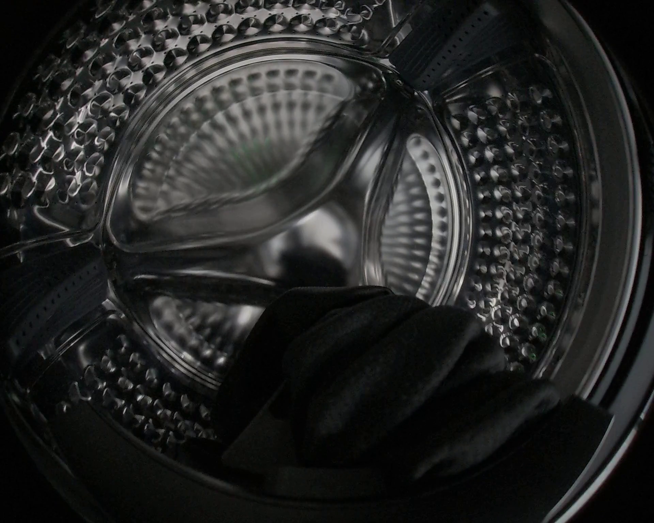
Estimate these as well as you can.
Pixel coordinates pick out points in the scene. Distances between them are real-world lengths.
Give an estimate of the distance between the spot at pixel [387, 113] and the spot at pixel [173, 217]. 259 millimetres.
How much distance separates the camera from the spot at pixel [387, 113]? 164 millimetres.
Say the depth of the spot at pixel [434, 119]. 185 millimetres.
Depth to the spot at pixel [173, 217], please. 135 millimetres.
